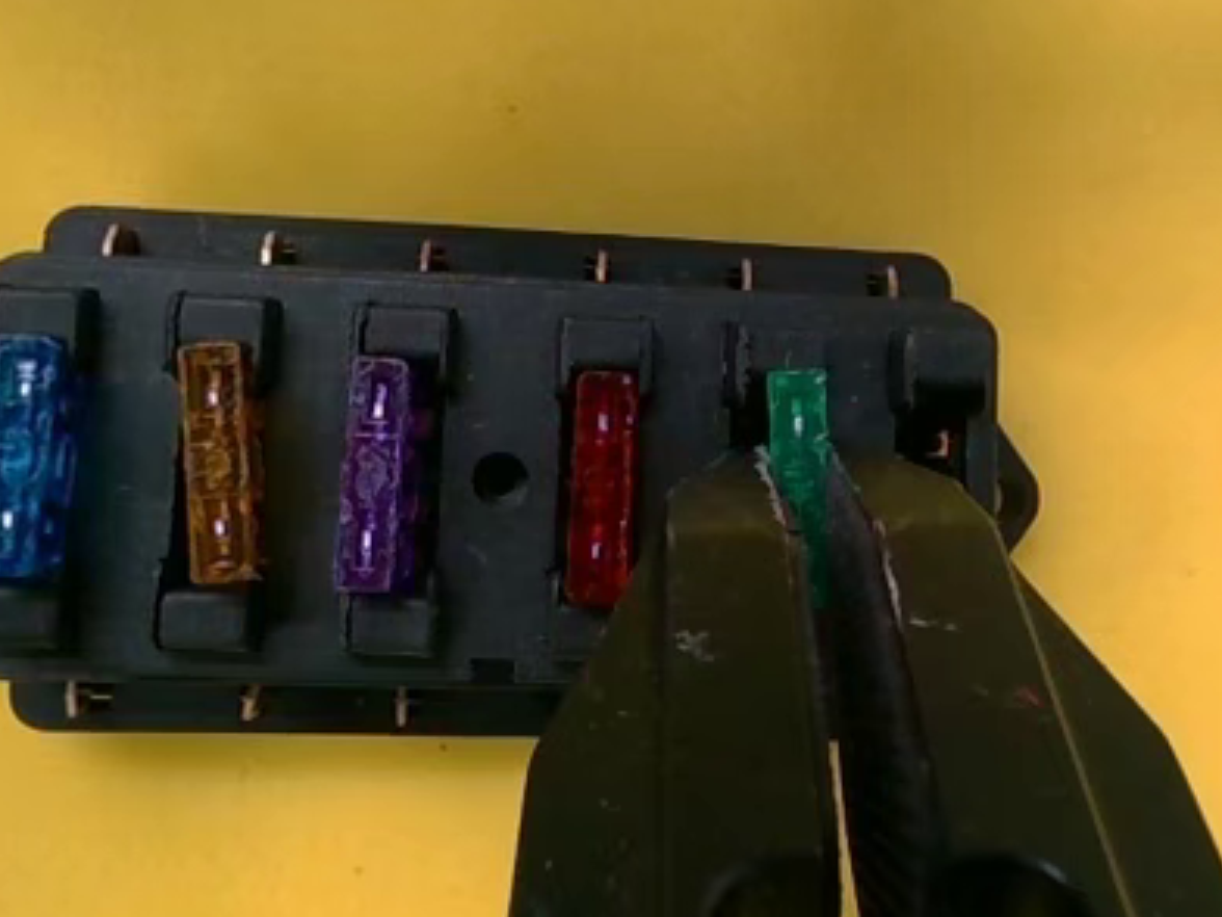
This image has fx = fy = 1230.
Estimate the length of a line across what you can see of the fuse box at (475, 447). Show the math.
Physical span ≈ 5.0 cm
Edge pixels: (472, 730), (478, 228)
Span in the image = √((478 - 472)² + (730 - 228)²) = 502 px
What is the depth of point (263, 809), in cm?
12.8
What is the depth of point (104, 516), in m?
0.106
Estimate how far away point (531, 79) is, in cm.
14.0
